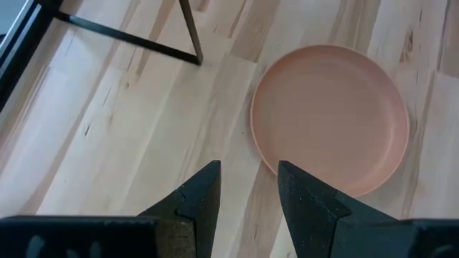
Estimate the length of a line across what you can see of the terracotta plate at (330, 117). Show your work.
Real size ≈ 19.2 cm
Edges: (254, 95), (408, 138)
Size in the image = sqrt((408 - 254)^2 + (138 - 95)^2) = 160 px
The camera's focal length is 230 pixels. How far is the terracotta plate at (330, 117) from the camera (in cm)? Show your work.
Depth = focal length * real size / size in the image = 230 * 19.2 / 160 = 27.6 cm
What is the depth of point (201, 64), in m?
0.298
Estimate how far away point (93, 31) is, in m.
0.302
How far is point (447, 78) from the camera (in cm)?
30.5
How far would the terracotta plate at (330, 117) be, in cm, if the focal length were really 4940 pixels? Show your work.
Depth = focal length * real size / size in the image = 4940 * 19.2 / 160 = 592.8 cm
